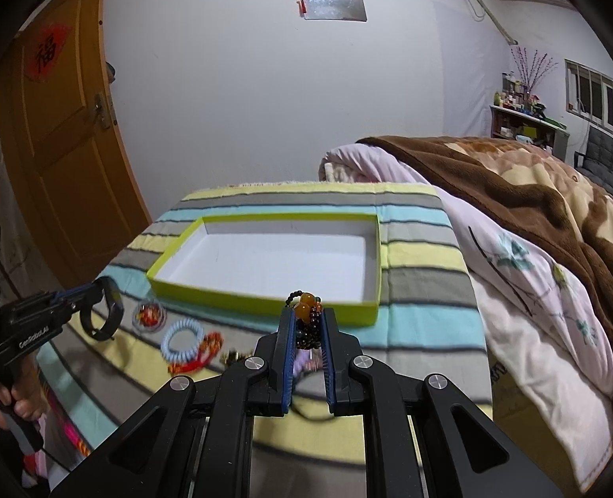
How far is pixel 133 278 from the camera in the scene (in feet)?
1.044

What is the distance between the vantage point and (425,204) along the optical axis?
37.2 centimetres

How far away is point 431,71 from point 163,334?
1.979m

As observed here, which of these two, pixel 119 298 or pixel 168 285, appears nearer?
pixel 119 298

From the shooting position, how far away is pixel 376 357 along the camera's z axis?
18.6 centimetres

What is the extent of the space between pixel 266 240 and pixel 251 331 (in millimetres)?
153

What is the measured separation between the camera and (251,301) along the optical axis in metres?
0.224

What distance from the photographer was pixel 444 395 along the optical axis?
0.052 m

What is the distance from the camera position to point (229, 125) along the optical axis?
3.854 feet

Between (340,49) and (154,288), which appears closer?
(154,288)

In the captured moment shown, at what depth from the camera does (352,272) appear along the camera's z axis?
0.272m

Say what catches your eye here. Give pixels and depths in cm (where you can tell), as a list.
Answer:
- dark beaded bracelet [307, 329]
- shallow box [263, 301]: 22.0 cm
- brown blanket [505, 186]: 44.1 cm
- orange door [58, 147]
- pale blue coil band [183, 340]
- pale floral quilt [525, 289]

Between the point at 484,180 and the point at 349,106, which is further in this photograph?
the point at 349,106

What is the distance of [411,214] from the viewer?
0.352 m

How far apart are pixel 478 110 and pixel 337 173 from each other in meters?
1.838

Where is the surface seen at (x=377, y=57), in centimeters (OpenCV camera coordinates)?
(44.1, -118.4, 111.3)

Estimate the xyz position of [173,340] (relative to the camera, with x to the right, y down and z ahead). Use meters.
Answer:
(-0.144, 0.099, 0.223)

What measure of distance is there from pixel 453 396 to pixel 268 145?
4.673 feet
